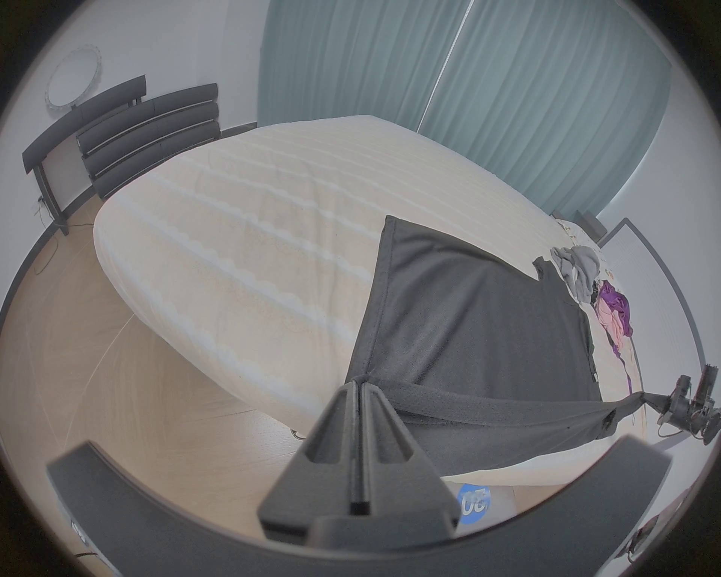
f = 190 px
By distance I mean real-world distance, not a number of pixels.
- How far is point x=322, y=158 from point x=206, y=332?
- 16.6 inches.
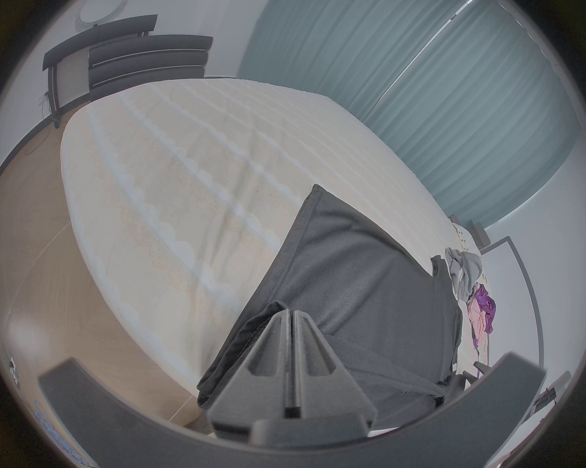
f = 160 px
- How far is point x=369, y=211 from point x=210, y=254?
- 11.6 inches.
